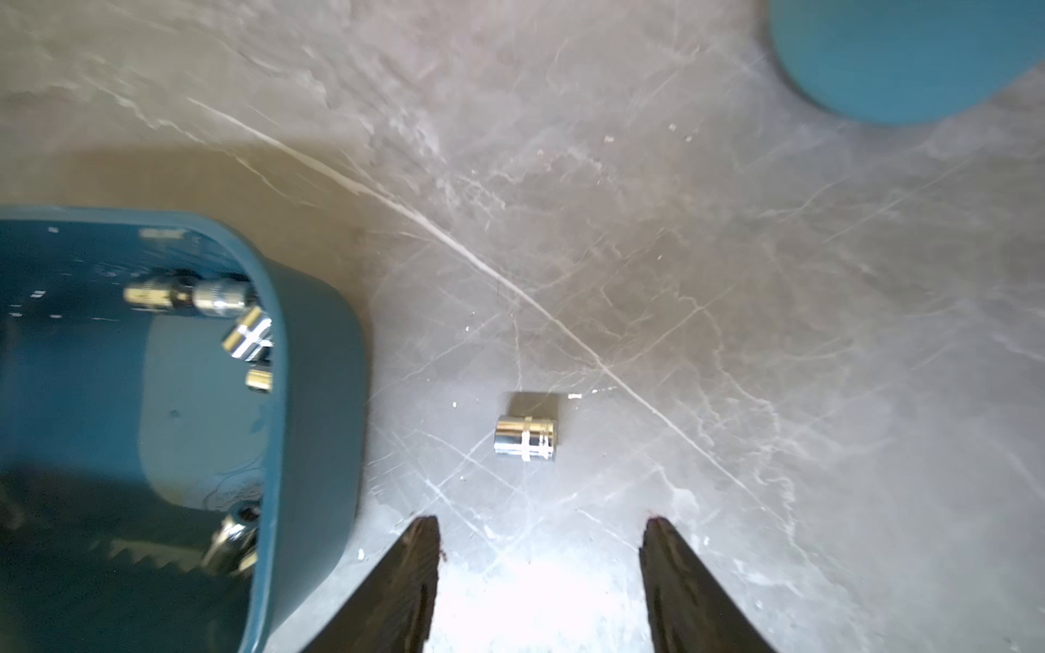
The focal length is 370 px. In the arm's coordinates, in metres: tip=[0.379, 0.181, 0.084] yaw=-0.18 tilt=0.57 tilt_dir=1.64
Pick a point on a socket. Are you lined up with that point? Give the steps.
Socket: pixel (525, 437)
Where the gripper would land: (557, 460)
Error right in the picture ~ -0.014 m
Error up in the picture ~ 0.011 m
Picture right, in the arm's axes = (cos(yaw), sin(yaw)) = (cos(-0.18), sin(-0.18)) = (0.984, -0.179)
Picture up, in the arm's axes = (-sin(yaw), cos(yaw)) = (0.179, 0.984)
Move = error right * picture right + error up * picture up = -0.014 * (0.984, -0.179) + 0.011 * (0.179, 0.984) = (-0.012, 0.013) m
New position = tip + move = (0.379, 0.181) + (-0.012, 0.013) = (0.367, 0.194) m
Distance to move = sqrt((-0.012)**2 + 0.013**2) = 0.018 m
Lined up (within 0.02 m)? 0.018 < 0.02, so yes
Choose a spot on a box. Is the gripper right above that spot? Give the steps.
Box: pixel (318, 368)
Where the gripper would land: (557, 460)
Error right in the picture ~ -0.085 m
Error up in the picture ~ 0.039 m
Picture right, in the arm's axes = (cos(yaw), sin(yaw)) = (cos(-0.18), sin(-0.18)) = (0.984, -0.179)
Picture up, in the arm's axes = (-sin(yaw), cos(yaw)) = (0.179, 0.984)
Move = error right * picture right + error up * picture up = -0.085 * (0.984, -0.179) + 0.039 * (0.179, 0.984) = (-0.077, 0.054) m
New position = tip + move = (0.379, 0.181) + (-0.077, 0.054) = (0.302, 0.235) m
Distance to move = sqrt((-0.077)**2 + 0.054**2) = 0.094 m
Lined up (within 0.02 m)? 0.094 >= 0.02, so no
